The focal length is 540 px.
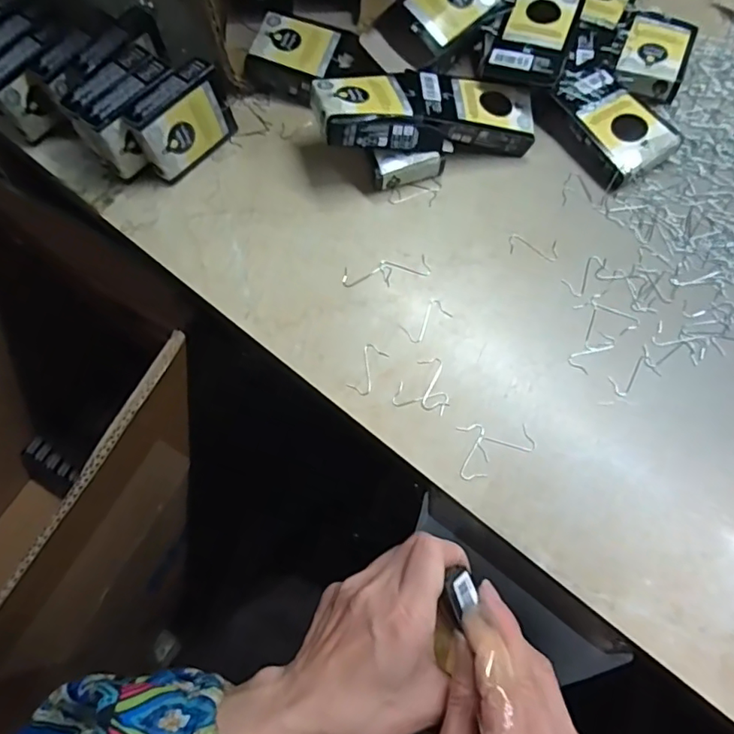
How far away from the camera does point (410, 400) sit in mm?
358

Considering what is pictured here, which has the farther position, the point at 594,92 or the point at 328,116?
the point at 594,92

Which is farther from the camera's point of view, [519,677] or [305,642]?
[305,642]

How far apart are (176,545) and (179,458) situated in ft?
0.55

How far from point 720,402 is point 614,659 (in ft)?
0.58

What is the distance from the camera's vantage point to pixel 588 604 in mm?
315

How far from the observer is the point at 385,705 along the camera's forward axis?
10.46 inches

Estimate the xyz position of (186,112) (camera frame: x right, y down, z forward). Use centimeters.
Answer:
(-12.8, -18.1, 39.1)

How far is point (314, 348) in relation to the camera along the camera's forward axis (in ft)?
1.22

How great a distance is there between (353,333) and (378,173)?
12.4cm

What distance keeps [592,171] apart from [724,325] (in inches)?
5.82

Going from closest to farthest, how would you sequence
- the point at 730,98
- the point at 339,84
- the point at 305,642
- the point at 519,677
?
the point at 519,677 < the point at 305,642 < the point at 339,84 < the point at 730,98

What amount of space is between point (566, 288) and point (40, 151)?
0.42m

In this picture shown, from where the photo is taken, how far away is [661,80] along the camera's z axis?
428 mm

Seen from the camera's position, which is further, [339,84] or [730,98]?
[730,98]

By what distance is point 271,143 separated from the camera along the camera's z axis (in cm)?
43.7

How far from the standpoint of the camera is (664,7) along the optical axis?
1.574 ft

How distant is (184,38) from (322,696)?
522mm

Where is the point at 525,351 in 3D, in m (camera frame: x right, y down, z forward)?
(0.108, -0.010, 0.369)

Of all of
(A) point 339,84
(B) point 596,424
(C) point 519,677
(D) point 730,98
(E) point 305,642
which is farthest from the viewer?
(D) point 730,98

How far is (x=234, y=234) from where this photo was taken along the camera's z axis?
40.6 cm

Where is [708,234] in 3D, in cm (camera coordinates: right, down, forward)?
(25.0, -9.7, 39.9)

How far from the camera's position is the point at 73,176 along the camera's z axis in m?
0.42
